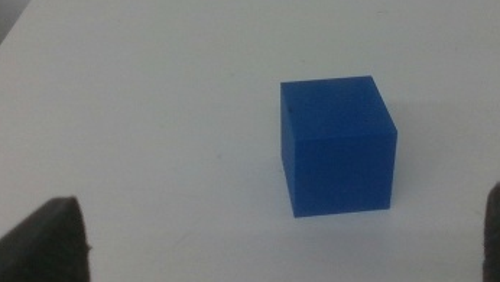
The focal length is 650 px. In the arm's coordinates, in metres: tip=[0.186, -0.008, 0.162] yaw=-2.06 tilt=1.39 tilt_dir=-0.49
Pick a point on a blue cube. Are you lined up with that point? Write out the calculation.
Blue cube: pixel (337, 145)
Where the gripper would land, going straight down: below the image
Gap right in the image ≈ 0.029 m
Gap up in the image ≈ 0.160 m
Image right, in the arm's axes = (cos(yaw), sin(yaw)) = (cos(-2.06), sin(-2.06)) = (-0.470, -0.883)
Image up, in the arm's axes = (-sin(yaw), cos(yaw)) = (0.883, -0.470)
Move = gap right × image right + gap up × image up = 0.029 × (-0.470, -0.883) + 0.160 × (0.883, -0.470) = (0.128, -0.101) m
New position = tip + move = (0.186, -0.008) + (0.128, -0.101) = (0.314, -0.109) m
Length of the move = √(0.128² + (-0.101)²) = 0.163 m
Lined up (within 0.02 m)? 0.163 ≥ 0.02, so no
